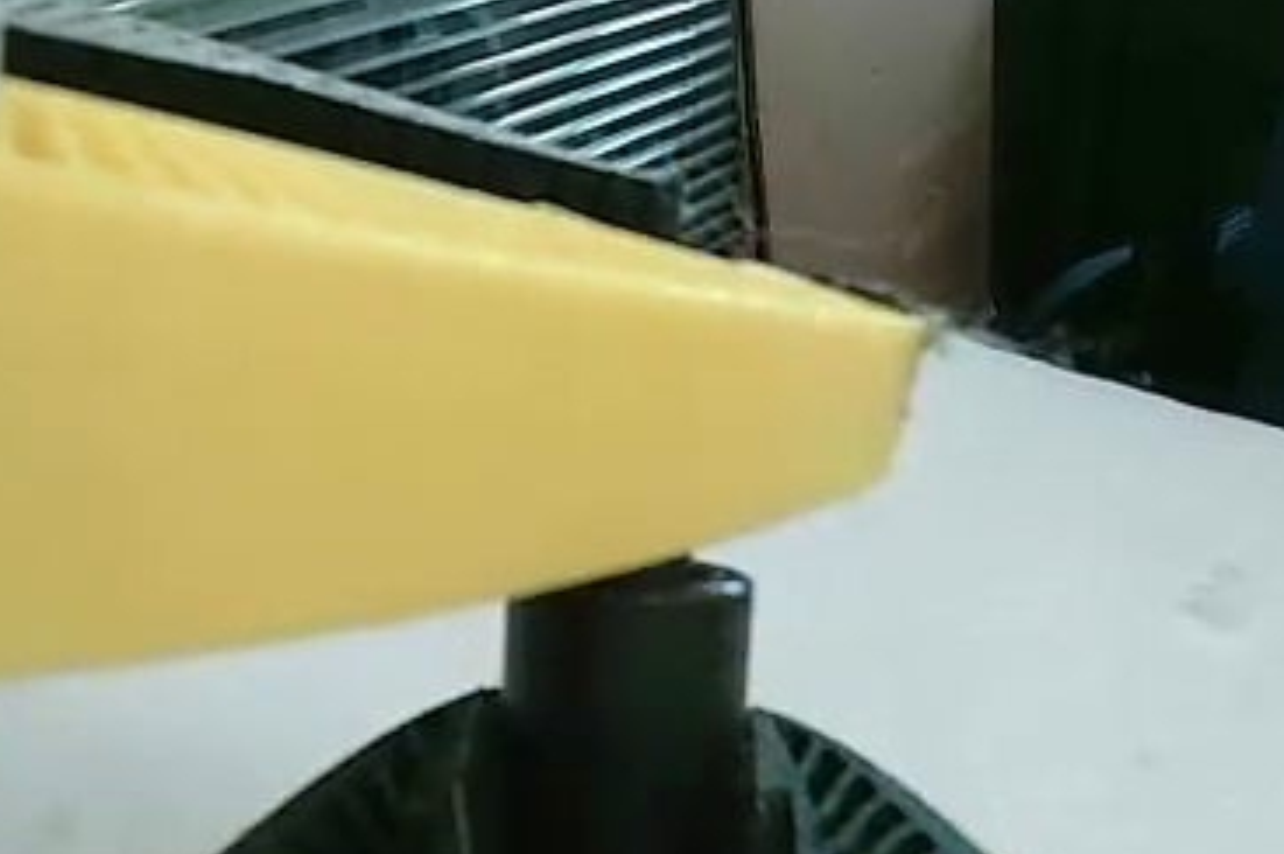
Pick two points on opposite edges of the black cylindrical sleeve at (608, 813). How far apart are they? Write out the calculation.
Real span ≈ 2.0 cm
Edge pixels: (488, 813), (746, 813)
Apparent span = 746 − 488 = 258 px
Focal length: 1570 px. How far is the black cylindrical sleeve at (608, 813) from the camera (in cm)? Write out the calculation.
Depth = focal length × real span / apparent span = 1570 × 2.0 / 258 = 12.2 cm
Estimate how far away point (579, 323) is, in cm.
9.6
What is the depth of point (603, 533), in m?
0.102
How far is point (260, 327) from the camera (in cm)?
8.0
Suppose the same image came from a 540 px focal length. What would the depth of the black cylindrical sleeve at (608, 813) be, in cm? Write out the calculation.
Depth = focal length × real span / apparent span = 540 × 2.0 / 258 = 4.2 cm
